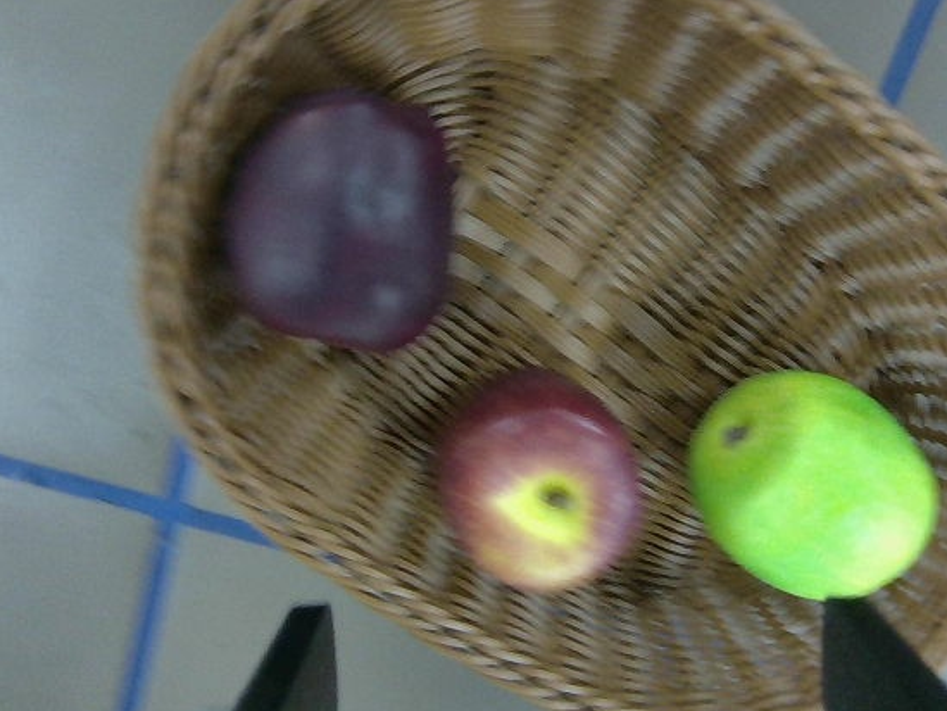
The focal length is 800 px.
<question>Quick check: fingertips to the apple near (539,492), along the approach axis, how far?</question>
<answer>That'd be 12.0cm.</answer>
